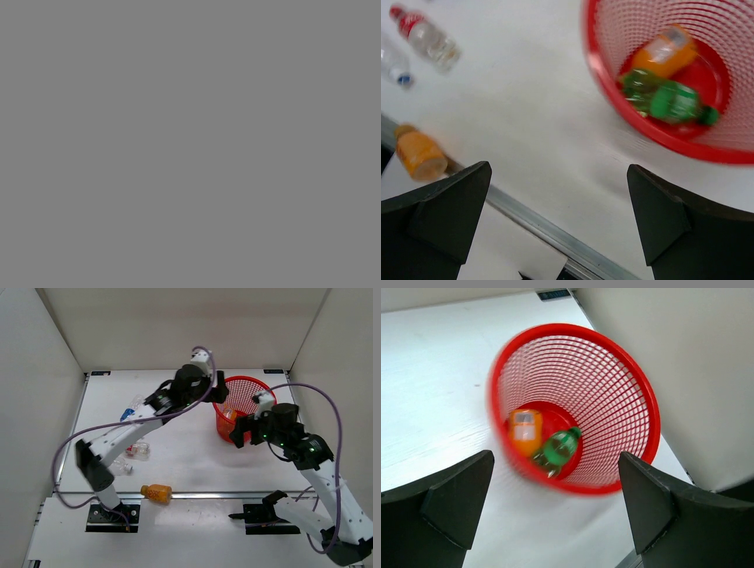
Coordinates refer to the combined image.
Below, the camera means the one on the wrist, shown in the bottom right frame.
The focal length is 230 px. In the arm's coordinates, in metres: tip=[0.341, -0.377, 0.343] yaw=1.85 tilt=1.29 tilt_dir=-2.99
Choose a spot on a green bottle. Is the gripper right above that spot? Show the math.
Green bottle: at (559, 448)
Going straight down, the gripper lands at: (492, 497)
Error right in the image ≈ 0.098 m
Error up in the image ≈ 0.085 m
Image right, in the arm's axes = (cos(yaw), sin(yaw)) = (cos(1.85), sin(1.85)) = (-0.276, 0.961)
Image up, in the arm's axes = (-sin(yaw), cos(yaw)) = (-0.961, -0.276)
Move = error right × image right + error up × image up = 0.098 × (-0.276, 0.961) + 0.085 × (-0.961, -0.276) = (-0.109, 0.071) m
Goal = tip + move = (0.341, -0.377) + (-0.109, 0.071) = (0.232, -0.306) m
Distance to move = √((-0.109)² + 0.071²) = 0.130 m
Lined up (within 0.02 m)? 0.130 ≥ 0.02, so no
